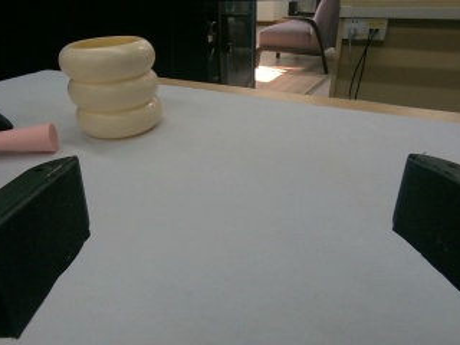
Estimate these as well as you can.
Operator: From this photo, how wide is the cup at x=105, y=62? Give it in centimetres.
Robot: 9.7 cm
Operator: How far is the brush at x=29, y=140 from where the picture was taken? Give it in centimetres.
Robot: 32.3 cm
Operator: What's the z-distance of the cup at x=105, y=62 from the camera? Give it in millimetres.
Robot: 312 mm
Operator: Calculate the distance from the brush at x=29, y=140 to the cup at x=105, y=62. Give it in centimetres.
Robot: 11.4 cm
